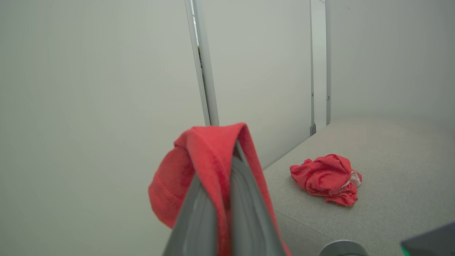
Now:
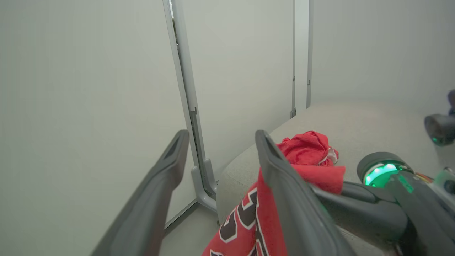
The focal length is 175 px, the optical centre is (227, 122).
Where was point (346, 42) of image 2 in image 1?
[366, 58]
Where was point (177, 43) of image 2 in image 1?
[201, 68]
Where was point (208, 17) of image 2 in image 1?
[230, 42]
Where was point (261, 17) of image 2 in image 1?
[279, 38]
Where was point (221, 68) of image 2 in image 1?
[241, 88]
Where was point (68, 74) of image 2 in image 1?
[109, 100]
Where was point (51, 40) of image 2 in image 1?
[96, 72]
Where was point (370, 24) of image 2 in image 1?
[390, 40]
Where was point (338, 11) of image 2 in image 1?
[357, 29]
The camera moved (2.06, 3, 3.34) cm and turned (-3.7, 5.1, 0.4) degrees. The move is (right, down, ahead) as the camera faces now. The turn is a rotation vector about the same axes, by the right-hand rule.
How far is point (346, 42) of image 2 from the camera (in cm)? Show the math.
Same point in image 1: (366, 58)
Lens distortion: small
With the camera's turn undone = (366, 58) rotated by (3.7, -5.1, -0.4) degrees = (345, 49)
Shift in y = 49 - 42 = 7 px, too small to triangulate
Depth ≈ 108.8 cm
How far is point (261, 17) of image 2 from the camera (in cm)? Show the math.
Same point in image 1: (279, 38)
Lens distortion: small
With the camera's turn undone = (279, 38) rotated by (3.7, -5.1, -0.4) degrees = (263, 25)
Shift in y = 25 - 17 = 8 px, too small to triangulate
Depth ≈ 98.4 cm
